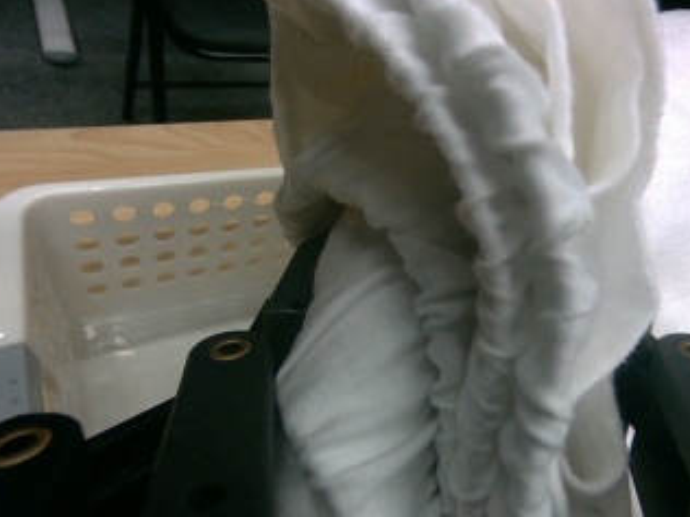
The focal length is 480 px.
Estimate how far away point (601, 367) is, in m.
0.064
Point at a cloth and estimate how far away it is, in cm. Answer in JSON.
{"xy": [468, 103], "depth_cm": 5.9}
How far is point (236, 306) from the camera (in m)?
0.261
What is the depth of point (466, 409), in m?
0.067
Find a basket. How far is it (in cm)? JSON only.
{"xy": [134, 265], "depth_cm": 21.9}
